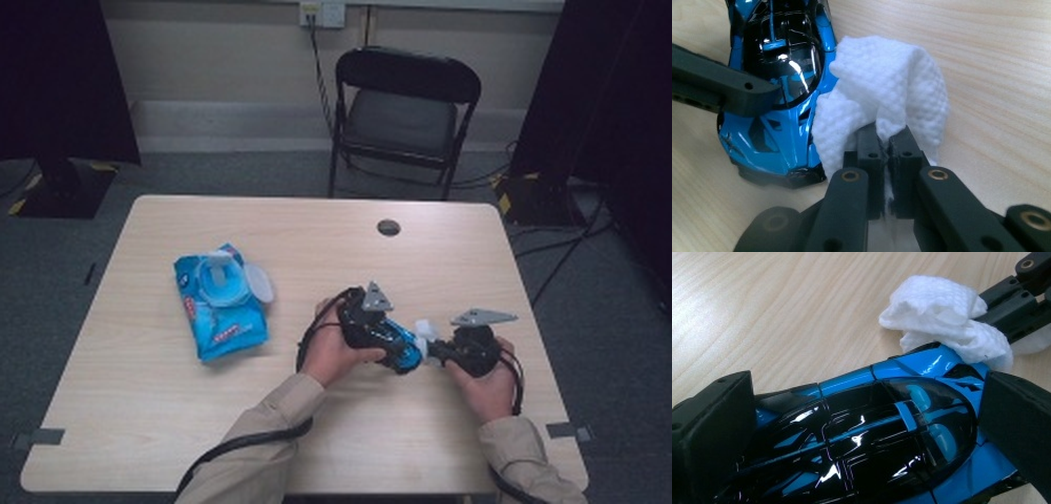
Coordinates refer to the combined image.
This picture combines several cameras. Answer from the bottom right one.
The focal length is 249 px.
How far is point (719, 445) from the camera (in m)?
0.06
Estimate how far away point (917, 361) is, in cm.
11.3
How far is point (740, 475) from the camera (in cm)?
7.2
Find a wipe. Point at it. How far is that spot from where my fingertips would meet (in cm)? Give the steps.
Where the fingertips would meet: at (863, 383), depth ≈ 11.4 cm
Wipe: at (943, 315), depth ≈ 11.4 cm
Forward = object depth − fingertip depth = 11.4 − 11.4 = 0.0 cm
Right of the fingertips ≈ 3.7 cm
Down from the fingertips ≈ -3.1 cm
Straight-line distance = √(forward² + right² + down²) = √(0.0² + 3.7² + (-3.1)²) = 4.8 cm
